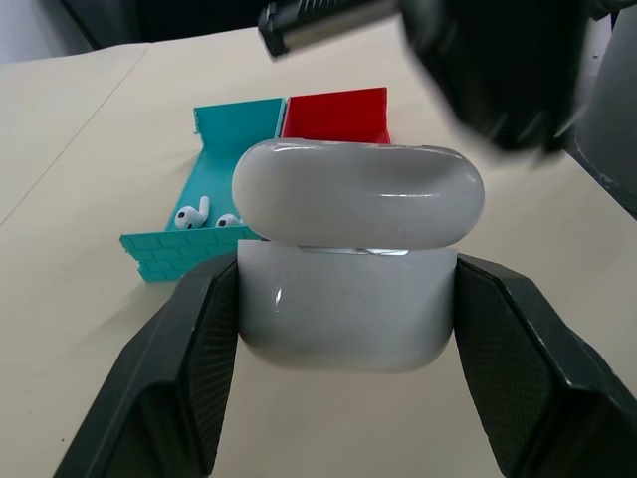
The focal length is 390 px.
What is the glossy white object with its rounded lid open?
An earbud charging case
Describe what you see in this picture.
My black gripper is holding an open white earbud case over a pale tabletop, with a teal tray holding white earbuds and a red tray behind it, and a blurry dark object at the top.
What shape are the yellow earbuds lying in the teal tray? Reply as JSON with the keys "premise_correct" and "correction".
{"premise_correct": false, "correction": "The earbuds in the teal tray are white, not yellow."}
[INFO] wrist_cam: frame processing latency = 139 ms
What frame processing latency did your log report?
The log reported a frame processing latency of 139 ms.
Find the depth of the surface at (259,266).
roughly 3.4 inches
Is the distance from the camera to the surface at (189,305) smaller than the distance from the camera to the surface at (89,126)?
yes
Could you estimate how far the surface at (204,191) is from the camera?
roughly 12.2 inches
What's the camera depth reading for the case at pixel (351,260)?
roughly 3.3 inches
